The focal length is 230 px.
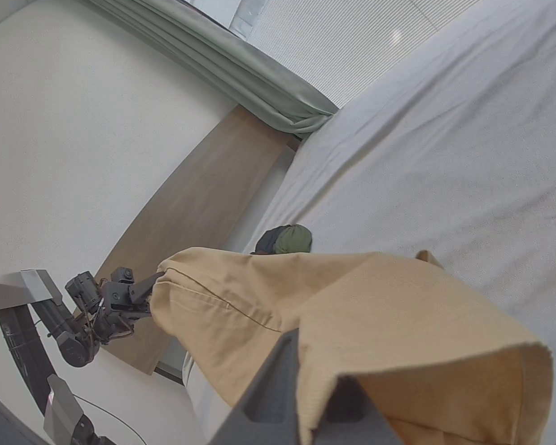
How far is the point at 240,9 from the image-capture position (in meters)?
0.986

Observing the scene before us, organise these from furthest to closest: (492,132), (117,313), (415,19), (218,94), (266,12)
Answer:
1. (218,94)
2. (266,12)
3. (415,19)
4. (117,313)
5. (492,132)

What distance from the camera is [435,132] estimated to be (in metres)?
0.352

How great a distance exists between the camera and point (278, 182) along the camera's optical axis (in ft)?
4.457

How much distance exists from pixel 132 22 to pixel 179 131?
89.4 centimetres

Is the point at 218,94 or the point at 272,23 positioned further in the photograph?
the point at 218,94

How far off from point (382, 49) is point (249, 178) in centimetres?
95.6

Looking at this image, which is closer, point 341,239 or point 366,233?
point 366,233

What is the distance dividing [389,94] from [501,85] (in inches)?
18.57

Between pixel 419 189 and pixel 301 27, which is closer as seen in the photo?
pixel 419 189

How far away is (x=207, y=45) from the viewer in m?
1.081

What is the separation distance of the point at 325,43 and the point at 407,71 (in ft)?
1.832

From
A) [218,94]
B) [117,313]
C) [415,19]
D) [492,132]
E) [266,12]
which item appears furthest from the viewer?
[218,94]

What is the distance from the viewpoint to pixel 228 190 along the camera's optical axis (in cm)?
116.3

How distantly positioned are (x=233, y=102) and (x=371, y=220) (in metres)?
1.297

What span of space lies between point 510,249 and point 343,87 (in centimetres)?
126.9

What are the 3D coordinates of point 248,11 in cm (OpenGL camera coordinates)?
(-19.2, 113.7, -98.2)

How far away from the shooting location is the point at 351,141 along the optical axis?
709mm

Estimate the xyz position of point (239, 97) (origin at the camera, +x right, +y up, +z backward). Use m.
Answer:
(-0.240, 0.730, -1.264)

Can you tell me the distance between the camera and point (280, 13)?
0.940 m

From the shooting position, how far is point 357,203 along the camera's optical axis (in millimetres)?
468

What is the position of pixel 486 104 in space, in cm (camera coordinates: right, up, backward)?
(33.5, 18.9, -25.9)

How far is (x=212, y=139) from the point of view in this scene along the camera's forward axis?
120.3cm
